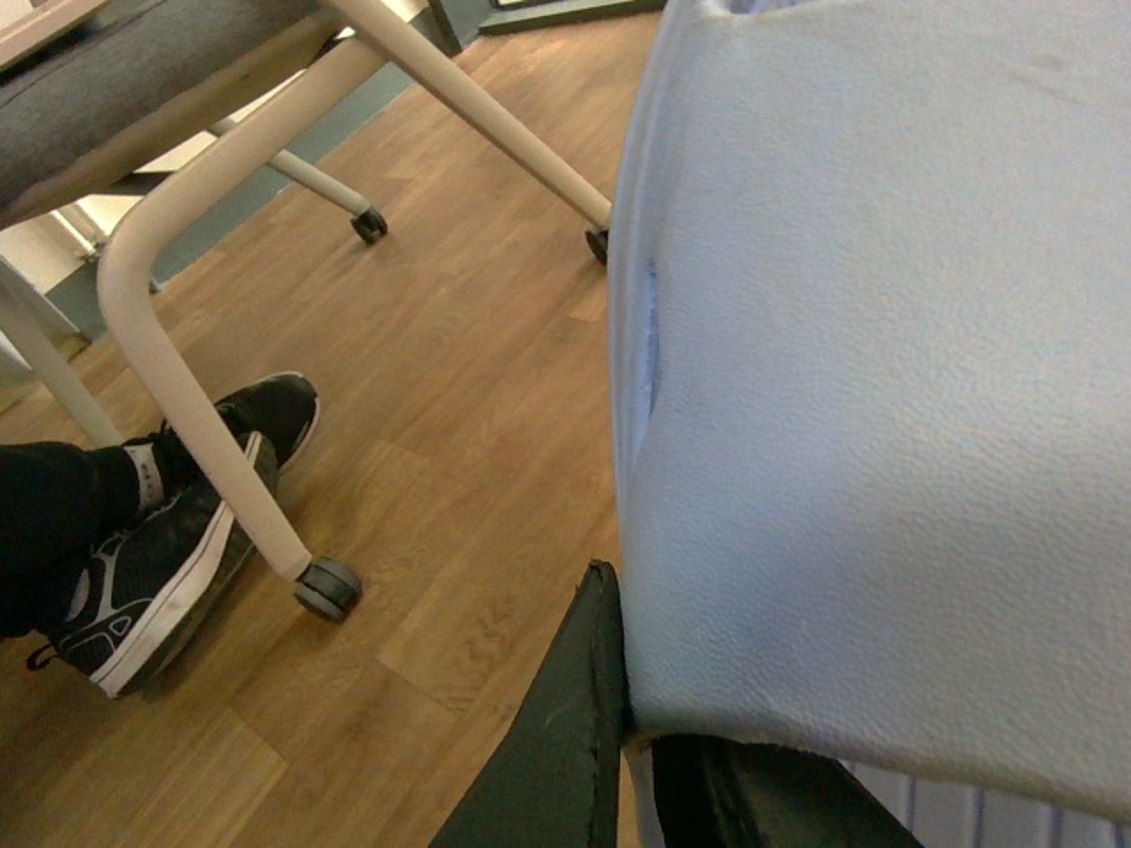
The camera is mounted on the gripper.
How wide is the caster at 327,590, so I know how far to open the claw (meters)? 0.055 metres, roughly.
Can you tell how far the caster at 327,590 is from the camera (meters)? Somewhere near 0.661 metres.
